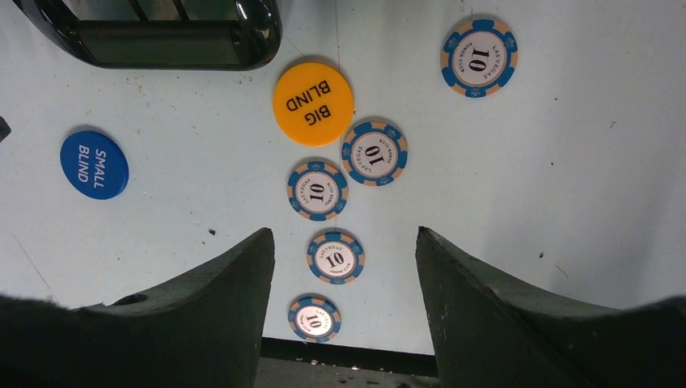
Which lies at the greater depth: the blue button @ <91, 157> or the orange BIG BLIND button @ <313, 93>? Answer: the blue button
